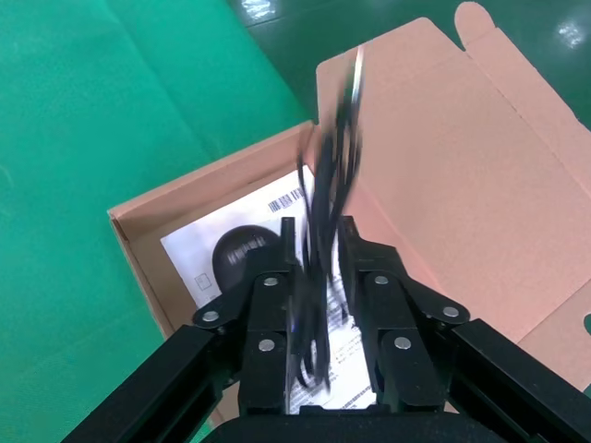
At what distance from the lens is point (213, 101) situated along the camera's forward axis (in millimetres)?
397

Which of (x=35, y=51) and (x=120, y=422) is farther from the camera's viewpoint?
(x=35, y=51)

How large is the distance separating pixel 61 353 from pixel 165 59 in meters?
0.288

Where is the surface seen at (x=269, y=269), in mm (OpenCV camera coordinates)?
(-8, 14, 117)

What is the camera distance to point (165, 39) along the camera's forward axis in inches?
16.36

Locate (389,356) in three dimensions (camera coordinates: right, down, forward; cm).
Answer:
(2.0, 2.8, 8.4)

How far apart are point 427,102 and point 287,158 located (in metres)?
0.134

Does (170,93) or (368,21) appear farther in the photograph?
(368,21)

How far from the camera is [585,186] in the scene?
359 mm

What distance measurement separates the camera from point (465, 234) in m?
0.322

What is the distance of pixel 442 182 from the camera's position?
0.335m

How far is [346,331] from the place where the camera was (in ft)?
1.068

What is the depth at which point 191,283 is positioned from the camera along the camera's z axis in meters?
0.316

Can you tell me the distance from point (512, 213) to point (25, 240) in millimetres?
391

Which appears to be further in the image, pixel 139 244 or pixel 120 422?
pixel 139 244

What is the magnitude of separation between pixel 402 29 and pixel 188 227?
0.266 meters

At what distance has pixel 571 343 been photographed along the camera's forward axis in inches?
11.78

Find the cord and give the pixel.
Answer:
(326,185)
